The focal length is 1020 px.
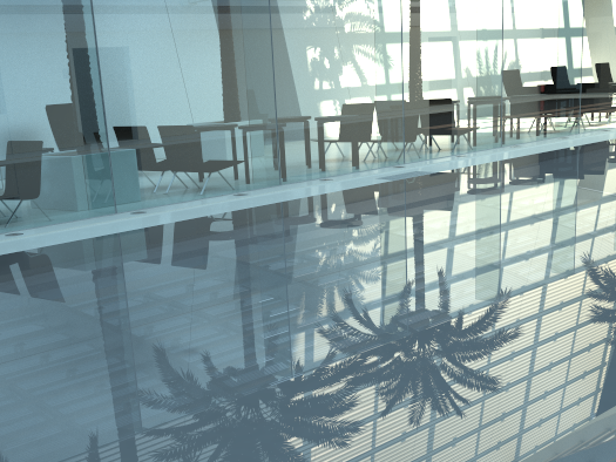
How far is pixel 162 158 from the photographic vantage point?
12814 millimetres

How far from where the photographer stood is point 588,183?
1305cm

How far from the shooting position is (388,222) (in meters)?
10.7

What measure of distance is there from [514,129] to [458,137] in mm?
1774

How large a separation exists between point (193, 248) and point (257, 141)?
14.6ft

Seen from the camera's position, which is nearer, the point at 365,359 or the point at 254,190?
the point at 365,359

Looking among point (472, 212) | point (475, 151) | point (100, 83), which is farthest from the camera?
point (475, 151)

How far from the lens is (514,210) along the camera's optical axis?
1106cm

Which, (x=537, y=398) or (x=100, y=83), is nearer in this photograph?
(x=537, y=398)

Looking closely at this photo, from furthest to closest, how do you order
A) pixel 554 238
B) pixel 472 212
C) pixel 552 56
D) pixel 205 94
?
pixel 552 56 > pixel 205 94 > pixel 472 212 > pixel 554 238

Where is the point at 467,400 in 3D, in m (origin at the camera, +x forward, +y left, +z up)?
(4.79, -0.76, -0.79)

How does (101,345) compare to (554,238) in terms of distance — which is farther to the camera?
(554,238)

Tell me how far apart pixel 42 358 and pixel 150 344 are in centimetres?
64

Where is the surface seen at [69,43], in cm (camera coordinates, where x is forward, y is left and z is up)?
(1178, 259, 197)

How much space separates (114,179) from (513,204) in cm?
457

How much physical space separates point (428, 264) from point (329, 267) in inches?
31.4

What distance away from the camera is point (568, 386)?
4.92m

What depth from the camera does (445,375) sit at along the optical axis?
521 centimetres

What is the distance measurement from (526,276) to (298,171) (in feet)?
24.1

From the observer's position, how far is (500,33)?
18.3m

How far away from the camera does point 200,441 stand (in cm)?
442

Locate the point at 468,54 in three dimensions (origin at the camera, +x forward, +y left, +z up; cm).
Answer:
(1761, -261, 278)

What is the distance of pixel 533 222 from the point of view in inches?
401
